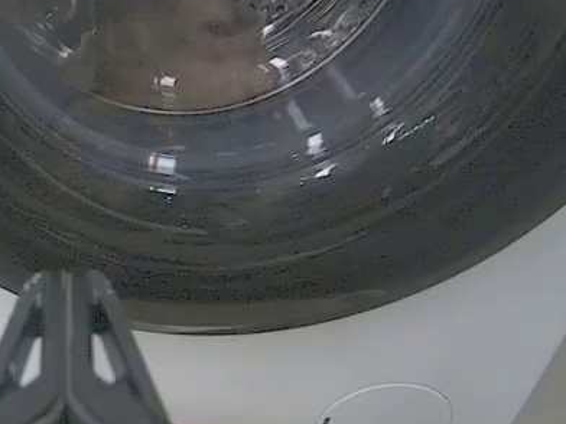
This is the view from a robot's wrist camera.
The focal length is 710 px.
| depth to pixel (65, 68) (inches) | 17.6 |
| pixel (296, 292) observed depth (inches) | 18.6 |
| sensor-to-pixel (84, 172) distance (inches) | 17.5 |
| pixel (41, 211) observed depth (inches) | 16.9 |
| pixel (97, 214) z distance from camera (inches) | 17.4 |
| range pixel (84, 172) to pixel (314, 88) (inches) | 6.3 |
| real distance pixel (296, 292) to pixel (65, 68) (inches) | 8.2 |
